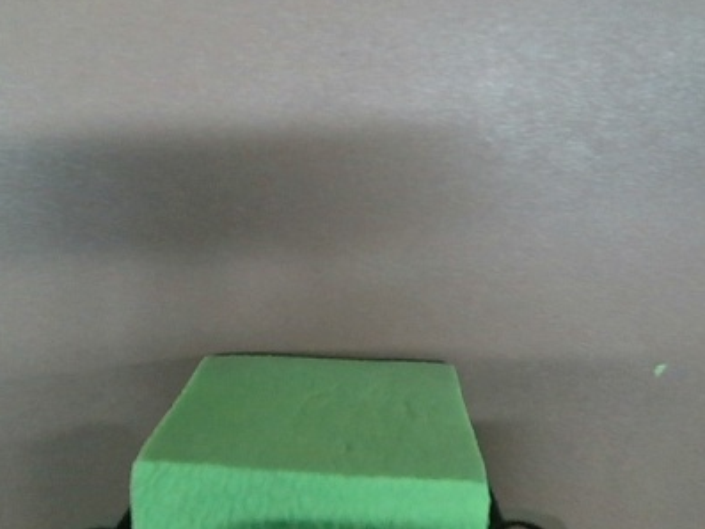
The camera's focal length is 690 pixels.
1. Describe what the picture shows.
A green block with a slightly rough surface sits at the bottom of the view against a plain greyish-brown surface, with a small green fleck off to the right.
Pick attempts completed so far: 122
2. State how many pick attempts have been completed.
122 pick attempts
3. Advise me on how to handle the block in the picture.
Hold it evenly by opposite sides with a gentle grip, as it may be soft enough to dent.
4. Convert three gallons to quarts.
12 quarts
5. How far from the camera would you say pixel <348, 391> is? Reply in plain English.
Approximately 14.9 centimetres.
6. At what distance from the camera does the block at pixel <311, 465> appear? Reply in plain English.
Close to 11.6 centimetres.
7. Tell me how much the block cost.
Can't tell from the photo.
